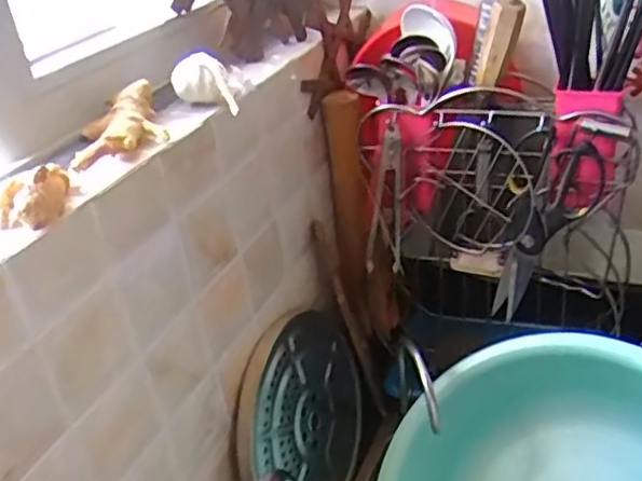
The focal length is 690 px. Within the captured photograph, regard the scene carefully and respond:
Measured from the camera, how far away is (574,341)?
0.69 meters

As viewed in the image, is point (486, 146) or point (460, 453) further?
point (460, 453)

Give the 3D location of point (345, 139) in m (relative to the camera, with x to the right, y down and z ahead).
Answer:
(0.027, -0.110, 0.758)

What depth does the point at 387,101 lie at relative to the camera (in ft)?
2.46

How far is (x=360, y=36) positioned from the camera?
841mm

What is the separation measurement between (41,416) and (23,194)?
0.456 ft

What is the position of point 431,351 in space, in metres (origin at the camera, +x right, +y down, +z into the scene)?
(0.140, 0.140, 0.875)

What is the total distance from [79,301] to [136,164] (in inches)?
4.24

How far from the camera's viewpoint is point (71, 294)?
18.23 inches

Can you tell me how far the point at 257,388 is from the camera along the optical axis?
0.66 metres

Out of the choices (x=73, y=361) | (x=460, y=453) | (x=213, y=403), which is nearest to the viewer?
(x=73, y=361)

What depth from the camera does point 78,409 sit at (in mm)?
471

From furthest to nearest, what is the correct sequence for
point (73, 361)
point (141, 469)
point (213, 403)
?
point (213, 403)
point (141, 469)
point (73, 361)

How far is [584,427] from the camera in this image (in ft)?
2.45

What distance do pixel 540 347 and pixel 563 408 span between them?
3.57 inches

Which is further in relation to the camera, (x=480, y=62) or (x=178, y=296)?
(x=480, y=62)

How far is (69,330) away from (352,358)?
1.360 ft

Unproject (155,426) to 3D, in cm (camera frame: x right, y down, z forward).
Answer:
(-12.7, 14.4, 54.4)

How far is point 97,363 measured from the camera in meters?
0.48

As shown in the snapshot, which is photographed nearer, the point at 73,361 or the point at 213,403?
the point at 73,361

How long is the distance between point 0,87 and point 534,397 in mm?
588

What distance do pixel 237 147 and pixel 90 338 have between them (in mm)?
209

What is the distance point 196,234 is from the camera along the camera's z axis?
0.58 metres
